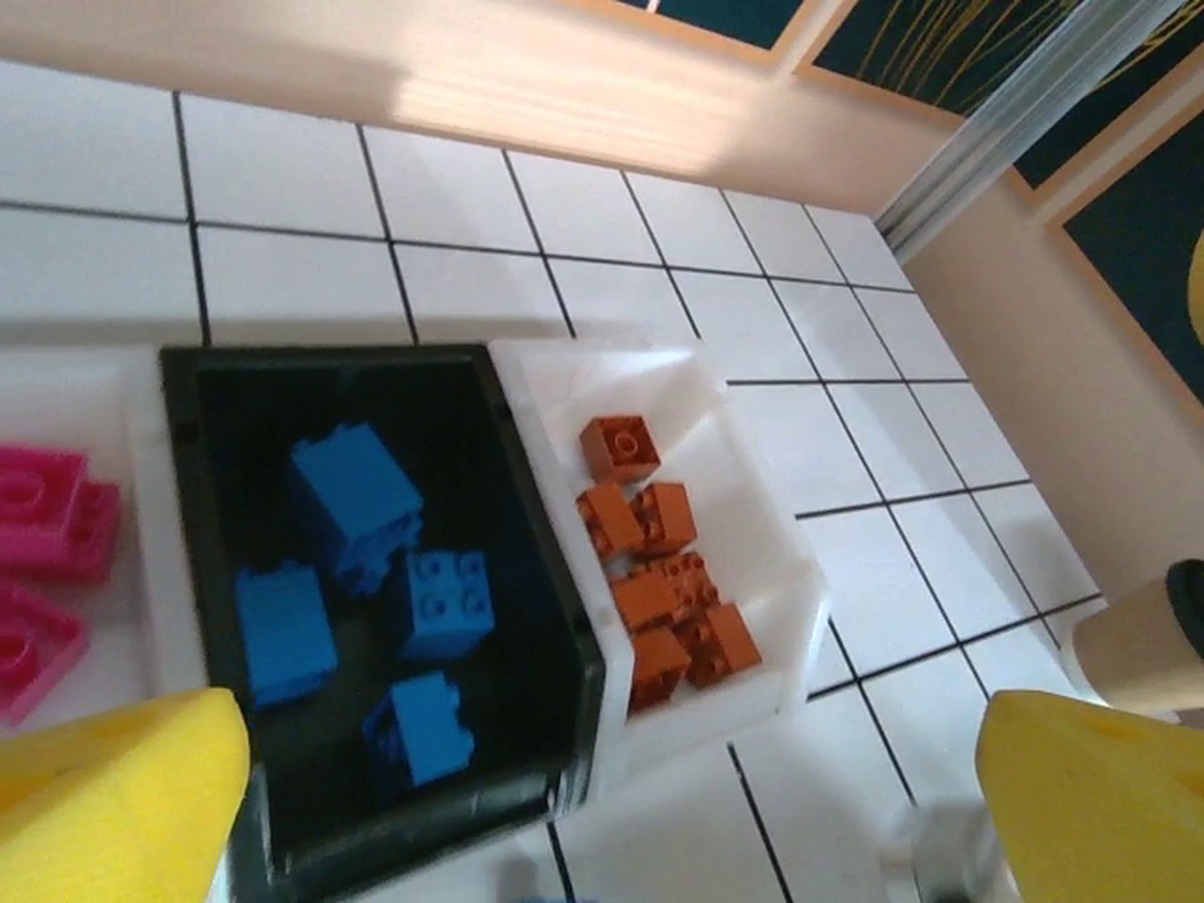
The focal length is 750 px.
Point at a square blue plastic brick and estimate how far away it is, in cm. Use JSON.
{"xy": [283, 610], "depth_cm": 25.9}
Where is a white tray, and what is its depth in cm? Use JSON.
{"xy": [561, 384], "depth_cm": 34.1}
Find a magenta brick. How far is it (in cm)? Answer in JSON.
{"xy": [44, 640], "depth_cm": 23.5}
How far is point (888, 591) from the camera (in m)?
0.461
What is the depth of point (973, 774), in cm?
41.4
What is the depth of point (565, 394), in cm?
34.9
